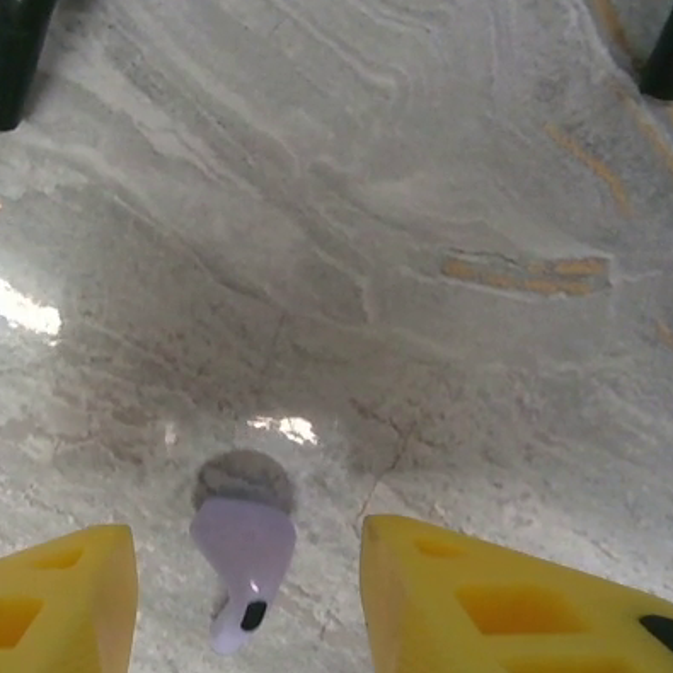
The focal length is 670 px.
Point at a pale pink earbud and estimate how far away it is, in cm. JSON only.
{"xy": [244, 537], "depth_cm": 10.4}
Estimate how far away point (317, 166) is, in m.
0.090
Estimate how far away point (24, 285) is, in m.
0.097
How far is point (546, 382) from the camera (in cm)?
10.1
